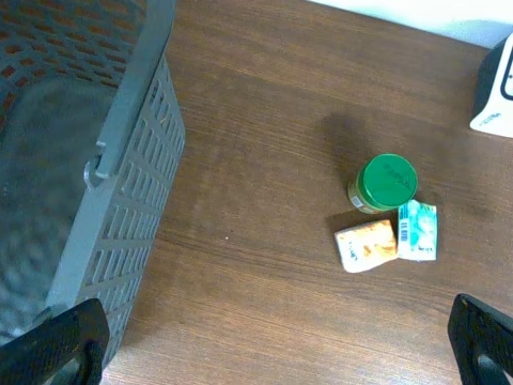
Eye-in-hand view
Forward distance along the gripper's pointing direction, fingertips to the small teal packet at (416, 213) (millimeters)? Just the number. 330
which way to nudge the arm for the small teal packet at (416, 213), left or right right
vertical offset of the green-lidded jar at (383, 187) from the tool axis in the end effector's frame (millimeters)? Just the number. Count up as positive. -106
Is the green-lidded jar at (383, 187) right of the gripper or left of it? right
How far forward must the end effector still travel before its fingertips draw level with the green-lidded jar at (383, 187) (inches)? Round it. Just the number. 12
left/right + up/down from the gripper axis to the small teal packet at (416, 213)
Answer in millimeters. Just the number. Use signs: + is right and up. 178, -153
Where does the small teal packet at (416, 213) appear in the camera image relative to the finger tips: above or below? above
